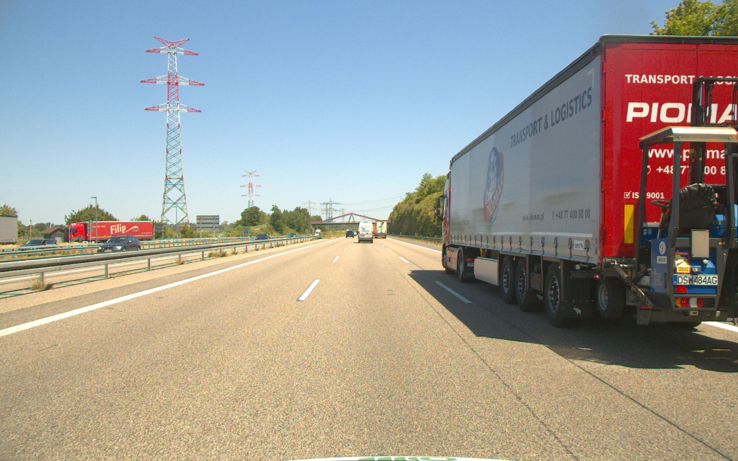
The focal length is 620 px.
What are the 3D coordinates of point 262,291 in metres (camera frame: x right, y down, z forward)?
(-2.82, 1.56, 15.58)

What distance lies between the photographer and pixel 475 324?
1047 cm

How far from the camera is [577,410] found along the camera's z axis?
5.47 meters

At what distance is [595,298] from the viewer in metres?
8.81

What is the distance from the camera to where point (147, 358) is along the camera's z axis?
7.41 metres

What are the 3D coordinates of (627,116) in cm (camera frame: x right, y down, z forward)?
(305, -127, 749)

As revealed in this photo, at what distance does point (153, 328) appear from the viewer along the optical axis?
377 inches

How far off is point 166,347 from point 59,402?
2669 mm

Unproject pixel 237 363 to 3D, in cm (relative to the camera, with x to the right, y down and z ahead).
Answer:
(-160, 152, 724)

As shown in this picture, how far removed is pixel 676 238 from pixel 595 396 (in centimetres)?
231

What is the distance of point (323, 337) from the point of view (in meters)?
9.01

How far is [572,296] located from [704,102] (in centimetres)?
354

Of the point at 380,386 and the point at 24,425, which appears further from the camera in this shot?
the point at 380,386

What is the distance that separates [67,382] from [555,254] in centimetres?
743

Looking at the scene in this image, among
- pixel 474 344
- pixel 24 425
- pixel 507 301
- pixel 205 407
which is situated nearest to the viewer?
pixel 24 425

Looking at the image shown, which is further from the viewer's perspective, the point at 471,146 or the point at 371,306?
the point at 471,146

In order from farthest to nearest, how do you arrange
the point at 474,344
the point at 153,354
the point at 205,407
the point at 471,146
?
the point at 471,146
the point at 474,344
the point at 153,354
the point at 205,407

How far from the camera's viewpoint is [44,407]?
17.7 ft

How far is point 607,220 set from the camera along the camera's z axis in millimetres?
8037

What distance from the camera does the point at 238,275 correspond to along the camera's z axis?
2127 centimetres

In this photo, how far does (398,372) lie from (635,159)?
3.61 m

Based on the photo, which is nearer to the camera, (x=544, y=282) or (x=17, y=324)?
(x=17, y=324)

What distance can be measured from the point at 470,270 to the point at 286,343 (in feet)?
35.6
